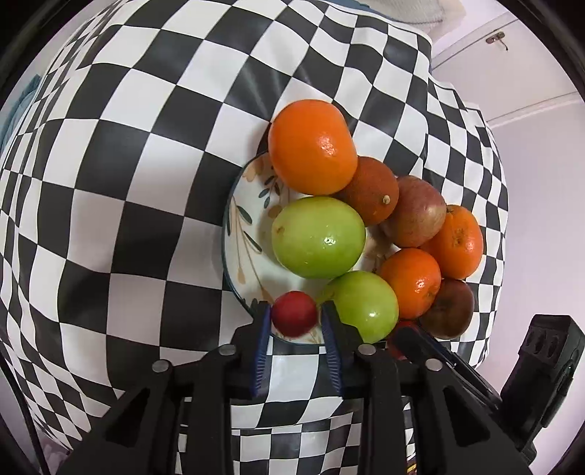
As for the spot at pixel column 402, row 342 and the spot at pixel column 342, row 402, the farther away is the spot at pixel column 342, row 402.
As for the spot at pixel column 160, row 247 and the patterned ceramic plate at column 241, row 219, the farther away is the patterned ceramic plate at column 241, row 219.
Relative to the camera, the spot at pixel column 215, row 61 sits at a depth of 0.111 meters.
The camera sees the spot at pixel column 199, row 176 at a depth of 0.126 meters.
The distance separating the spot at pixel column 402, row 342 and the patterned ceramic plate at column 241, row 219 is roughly 0.143 meters.
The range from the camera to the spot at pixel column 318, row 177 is 0.123 meters.
